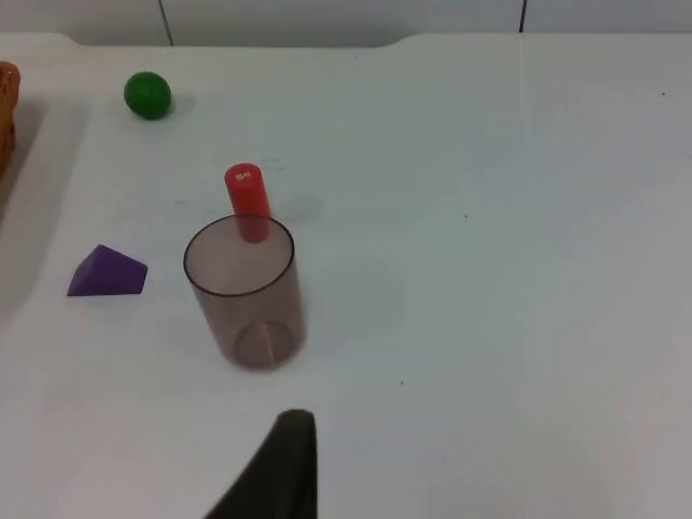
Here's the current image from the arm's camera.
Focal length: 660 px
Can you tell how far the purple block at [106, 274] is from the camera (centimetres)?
50.3 cm
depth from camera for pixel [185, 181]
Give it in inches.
23.8 in
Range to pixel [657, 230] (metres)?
0.524 m
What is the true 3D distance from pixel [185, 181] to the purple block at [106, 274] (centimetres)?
13.8 cm
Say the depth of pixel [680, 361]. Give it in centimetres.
44.3 cm
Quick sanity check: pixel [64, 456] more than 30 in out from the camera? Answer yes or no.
no
